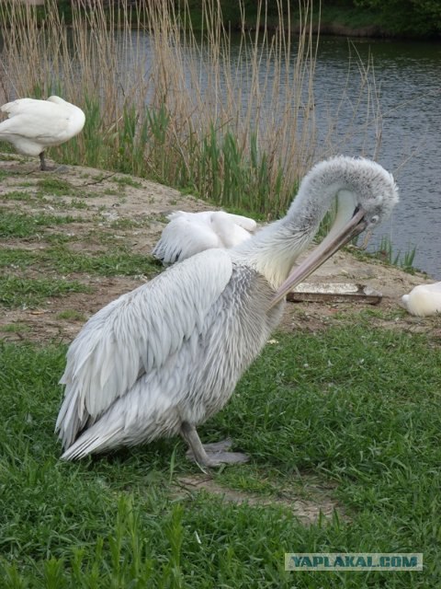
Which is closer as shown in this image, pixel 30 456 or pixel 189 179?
pixel 30 456

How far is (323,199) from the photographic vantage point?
638 centimetres

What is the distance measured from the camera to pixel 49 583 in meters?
4.29

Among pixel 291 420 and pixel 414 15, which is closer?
pixel 291 420

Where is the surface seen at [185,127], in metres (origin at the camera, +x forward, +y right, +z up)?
(16.31, -0.32, 1.49)

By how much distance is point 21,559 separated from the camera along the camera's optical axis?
15.8 feet

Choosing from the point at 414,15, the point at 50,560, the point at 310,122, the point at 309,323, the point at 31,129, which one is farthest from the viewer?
the point at 414,15

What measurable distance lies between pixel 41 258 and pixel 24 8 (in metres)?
8.49

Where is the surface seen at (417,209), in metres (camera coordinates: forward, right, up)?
(18.75, 2.02, 0.87)

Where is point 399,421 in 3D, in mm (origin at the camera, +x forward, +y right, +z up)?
(6652, 651, -460)

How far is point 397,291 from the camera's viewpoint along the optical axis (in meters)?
11.1

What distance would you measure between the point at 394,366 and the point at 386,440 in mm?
1635

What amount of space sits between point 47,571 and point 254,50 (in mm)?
11201

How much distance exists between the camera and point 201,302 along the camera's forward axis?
239 inches

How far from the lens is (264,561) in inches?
189

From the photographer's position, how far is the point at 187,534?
16.3ft

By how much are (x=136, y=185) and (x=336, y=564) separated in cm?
1064

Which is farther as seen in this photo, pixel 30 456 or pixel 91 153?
pixel 91 153

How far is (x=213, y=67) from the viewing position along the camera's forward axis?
16.2 metres

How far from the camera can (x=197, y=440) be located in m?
6.16

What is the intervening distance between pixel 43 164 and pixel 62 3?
27094 mm

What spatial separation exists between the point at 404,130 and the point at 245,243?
17500 mm

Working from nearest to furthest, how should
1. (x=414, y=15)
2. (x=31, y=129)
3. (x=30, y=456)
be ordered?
1. (x=30, y=456)
2. (x=31, y=129)
3. (x=414, y=15)
